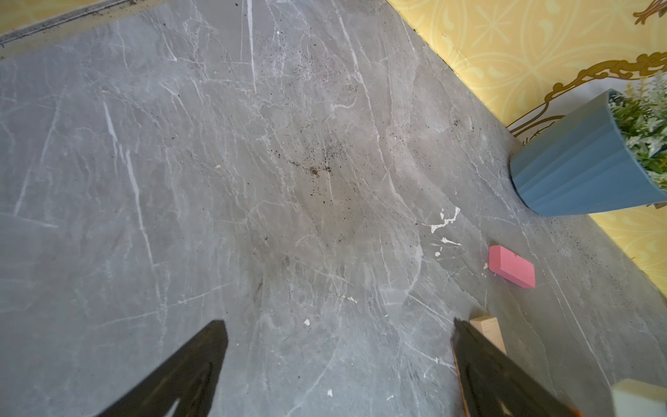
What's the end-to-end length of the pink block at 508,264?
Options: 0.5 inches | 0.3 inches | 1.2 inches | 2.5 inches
2.5 inches

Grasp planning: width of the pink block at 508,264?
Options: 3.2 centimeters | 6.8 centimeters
3.2 centimeters

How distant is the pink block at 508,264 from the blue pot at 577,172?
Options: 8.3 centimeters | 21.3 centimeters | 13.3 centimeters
13.3 centimeters

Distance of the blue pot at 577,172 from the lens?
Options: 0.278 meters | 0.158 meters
0.278 meters

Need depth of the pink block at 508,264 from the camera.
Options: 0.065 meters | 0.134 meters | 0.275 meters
0.275 meters

